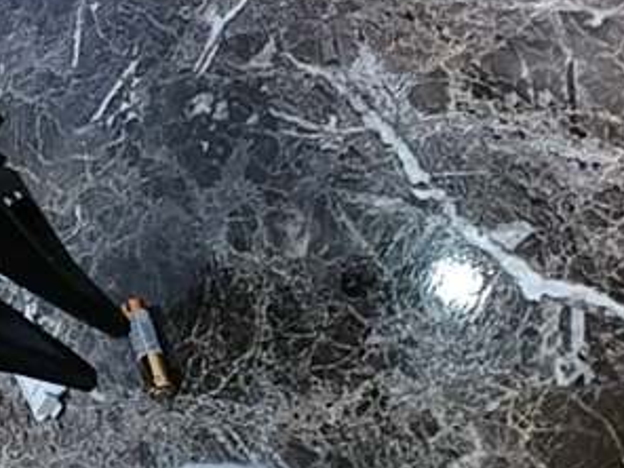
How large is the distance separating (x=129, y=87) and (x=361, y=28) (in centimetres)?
13.4

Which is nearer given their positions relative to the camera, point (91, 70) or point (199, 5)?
point (199, 5)

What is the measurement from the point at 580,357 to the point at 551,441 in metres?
0.02

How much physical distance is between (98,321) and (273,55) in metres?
0.13

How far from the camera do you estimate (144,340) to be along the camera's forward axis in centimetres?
26.7

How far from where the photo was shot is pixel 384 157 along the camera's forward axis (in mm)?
239

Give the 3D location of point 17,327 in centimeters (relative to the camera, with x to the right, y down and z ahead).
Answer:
(-10.2, 3.3, 23.6)

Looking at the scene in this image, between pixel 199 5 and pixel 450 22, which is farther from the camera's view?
pixel 199 5

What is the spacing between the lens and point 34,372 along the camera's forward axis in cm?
23.3

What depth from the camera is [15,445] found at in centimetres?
29.9

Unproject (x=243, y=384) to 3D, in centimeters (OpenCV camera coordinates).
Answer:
(-2.2, 5.1, 23.9)

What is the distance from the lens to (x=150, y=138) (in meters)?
0.32

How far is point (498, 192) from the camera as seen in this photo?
0.21m

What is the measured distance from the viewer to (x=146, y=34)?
13.83 inches

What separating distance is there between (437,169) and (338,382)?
2.86 inches

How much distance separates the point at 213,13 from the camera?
32.4 cm

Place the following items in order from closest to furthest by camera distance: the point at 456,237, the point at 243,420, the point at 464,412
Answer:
the point at 464,412 → the point at 456,237 → the point at 243,420

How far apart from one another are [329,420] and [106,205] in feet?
0.53

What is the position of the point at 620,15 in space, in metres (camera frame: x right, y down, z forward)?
(0.097, -0.066, 0.204)

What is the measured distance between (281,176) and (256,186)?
0.01m

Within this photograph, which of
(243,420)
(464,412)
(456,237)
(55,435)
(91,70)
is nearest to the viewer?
(464,412)

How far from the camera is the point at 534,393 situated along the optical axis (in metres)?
0.18

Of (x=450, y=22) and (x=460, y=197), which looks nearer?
(x=460, y=197)
